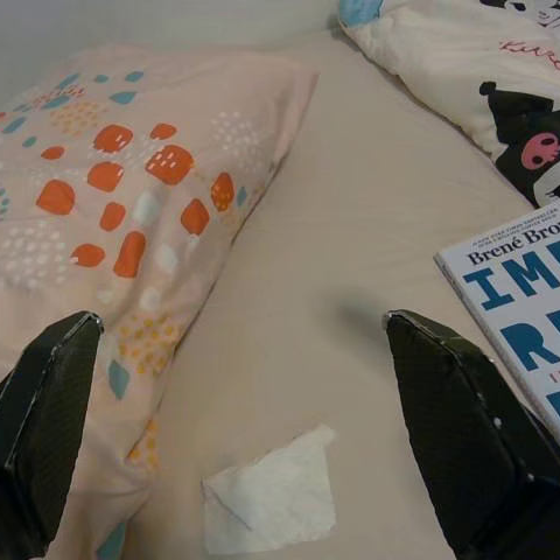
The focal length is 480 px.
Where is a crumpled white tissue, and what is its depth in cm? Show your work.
Location: (272, 497)
Edge pixels: (203, 510), (329, 480)
Span in pixels = sqrt((329 - 203)^2 + (510 - 480)^2) = 130 px
True span ≈ 9.5 cm
Depth = focal length * true span / span in pixels = 480 * 9.5 / 130 = 35.1 cm
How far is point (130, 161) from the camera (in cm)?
37.8
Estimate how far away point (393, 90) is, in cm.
66.6
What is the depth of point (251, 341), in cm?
42.3
